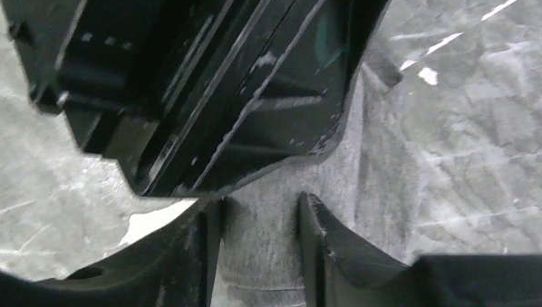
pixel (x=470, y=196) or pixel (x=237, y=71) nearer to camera pixel (x=237, y=71)
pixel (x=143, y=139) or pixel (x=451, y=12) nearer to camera pixel (x=143, y=139)
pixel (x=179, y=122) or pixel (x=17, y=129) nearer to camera pixel (x=179, y=122)
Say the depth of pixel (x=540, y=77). About 16.9 cm from the camera.
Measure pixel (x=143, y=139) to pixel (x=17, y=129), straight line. 13.8 cm or so.
